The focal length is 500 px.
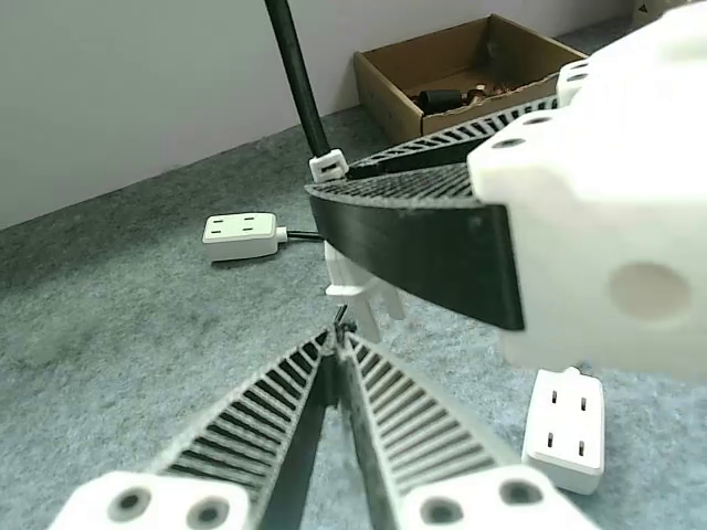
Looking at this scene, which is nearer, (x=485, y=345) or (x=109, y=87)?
(x=485, y=345)

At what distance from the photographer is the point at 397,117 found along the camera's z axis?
0.406m

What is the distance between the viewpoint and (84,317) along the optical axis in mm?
330

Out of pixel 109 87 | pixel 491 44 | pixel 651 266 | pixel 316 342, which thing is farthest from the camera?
pixel 491 44

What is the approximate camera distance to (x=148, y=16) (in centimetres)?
38.1

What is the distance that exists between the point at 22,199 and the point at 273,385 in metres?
0.415

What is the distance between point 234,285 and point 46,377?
121 millimetres

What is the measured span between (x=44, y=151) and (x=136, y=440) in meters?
0.273

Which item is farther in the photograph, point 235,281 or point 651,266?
point 235,281

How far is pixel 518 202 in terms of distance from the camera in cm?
7.0

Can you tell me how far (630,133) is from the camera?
6.5cm

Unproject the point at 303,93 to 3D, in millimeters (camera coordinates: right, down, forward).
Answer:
(-12, -41, 120)

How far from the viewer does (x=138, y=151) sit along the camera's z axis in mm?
437

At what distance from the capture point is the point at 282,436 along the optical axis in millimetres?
93

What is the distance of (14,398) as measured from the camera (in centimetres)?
28.8

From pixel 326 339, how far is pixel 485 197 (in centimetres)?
7.4

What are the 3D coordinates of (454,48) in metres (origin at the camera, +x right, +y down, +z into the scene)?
(0.100, -0.214, 0.495)

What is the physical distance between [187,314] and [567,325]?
282 millimetres

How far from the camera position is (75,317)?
0.331 metres

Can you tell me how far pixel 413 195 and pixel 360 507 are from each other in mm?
172

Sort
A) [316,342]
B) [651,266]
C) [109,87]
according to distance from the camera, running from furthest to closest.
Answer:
[109,87] > [316,342] > [651,266]

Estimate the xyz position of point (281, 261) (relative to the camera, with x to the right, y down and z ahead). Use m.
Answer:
(-0.049, -0.002, 0.343)

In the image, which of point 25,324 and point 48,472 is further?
point 25,324
